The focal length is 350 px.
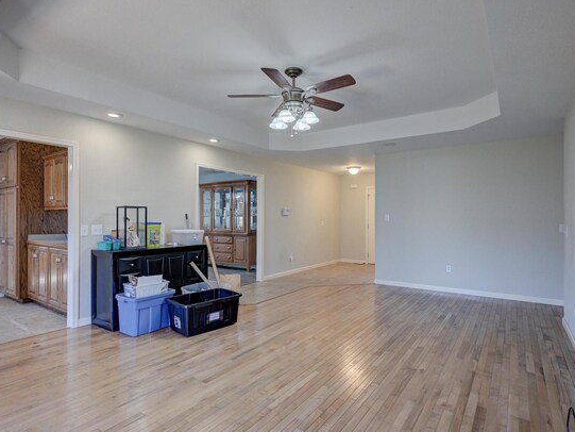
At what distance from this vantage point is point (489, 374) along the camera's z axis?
9.22ft

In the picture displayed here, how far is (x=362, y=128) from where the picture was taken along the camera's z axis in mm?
5517

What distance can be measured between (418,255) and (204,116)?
4.14 m

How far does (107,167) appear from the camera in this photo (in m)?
4.33

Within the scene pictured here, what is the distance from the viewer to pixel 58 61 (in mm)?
3348

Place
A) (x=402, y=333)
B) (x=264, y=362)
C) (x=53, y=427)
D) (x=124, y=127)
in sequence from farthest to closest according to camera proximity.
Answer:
1. (x=124, y=127)
2. (x=402, y=333)
3. (x=264, y=362)
4. (x=53, y=427)

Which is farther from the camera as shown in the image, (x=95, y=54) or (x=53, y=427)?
(x=95, y=54)

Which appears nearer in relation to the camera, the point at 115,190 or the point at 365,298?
the point at 115,190

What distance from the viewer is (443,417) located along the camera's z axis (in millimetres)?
2210

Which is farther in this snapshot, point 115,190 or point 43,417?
point 115,190

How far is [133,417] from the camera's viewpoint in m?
2.22

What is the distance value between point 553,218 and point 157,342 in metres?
5.36

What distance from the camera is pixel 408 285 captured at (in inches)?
243

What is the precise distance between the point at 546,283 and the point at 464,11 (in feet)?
13.9

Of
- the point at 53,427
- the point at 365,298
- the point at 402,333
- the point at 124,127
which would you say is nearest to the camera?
the point at 53,427

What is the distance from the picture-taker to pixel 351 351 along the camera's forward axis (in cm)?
327

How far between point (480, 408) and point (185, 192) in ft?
14.5

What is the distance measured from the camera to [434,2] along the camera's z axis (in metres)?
2.35

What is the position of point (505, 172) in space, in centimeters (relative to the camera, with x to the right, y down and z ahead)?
(327, -65, 528)

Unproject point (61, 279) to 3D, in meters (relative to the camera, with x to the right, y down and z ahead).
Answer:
(-2.77, 0.77, 4.39)

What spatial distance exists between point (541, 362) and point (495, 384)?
2.43 feet

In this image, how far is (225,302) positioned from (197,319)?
378 millimetres

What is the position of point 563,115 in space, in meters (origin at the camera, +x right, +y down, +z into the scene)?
(3.13, -1.14, 3.97)
